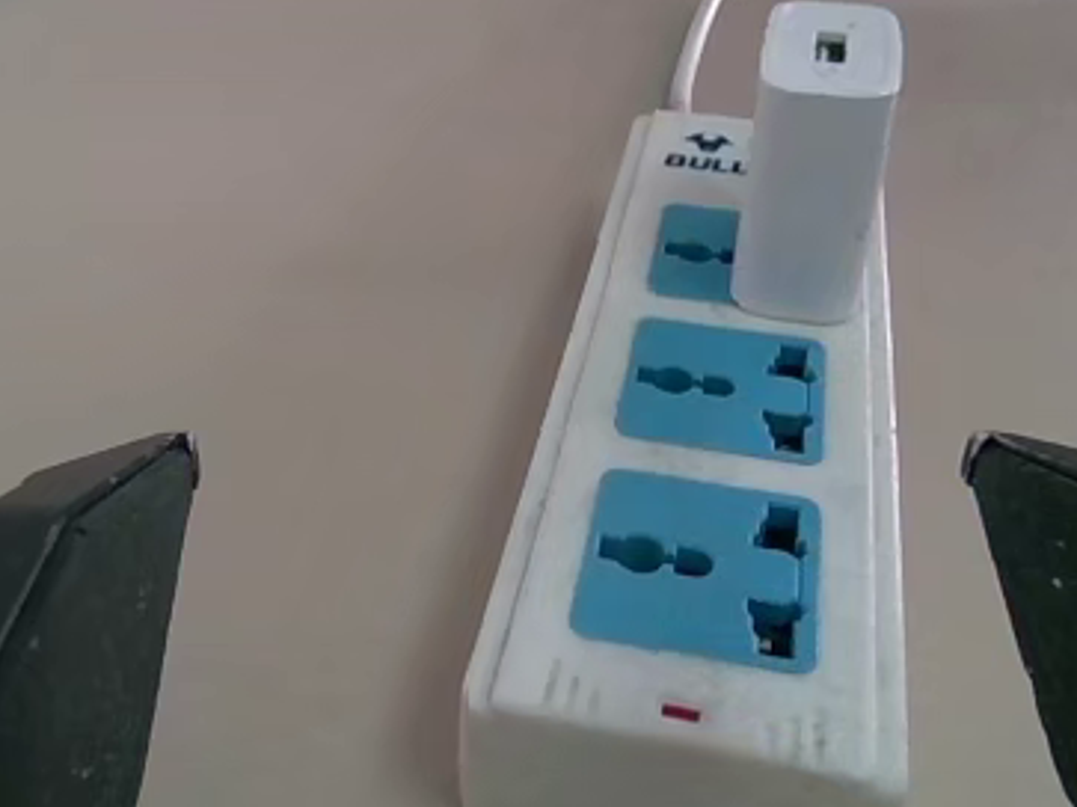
**Question:** how wide would u say the white charger seen at (823, 161) is
**Answer:** Approximately 2.2cm

**Question:** Please, the length of the white charger seen at (823, 161)?
**Answer:** Approximately 5.6cm

**Question:** Estimate depth: the white charger seen at (823, 161).
**Answer:** Approximately 19.6cm

